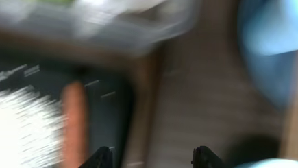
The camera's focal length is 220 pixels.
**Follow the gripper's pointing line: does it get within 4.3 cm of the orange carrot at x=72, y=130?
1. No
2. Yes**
1

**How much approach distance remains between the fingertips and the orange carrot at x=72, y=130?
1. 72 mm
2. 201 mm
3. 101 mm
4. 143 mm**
3

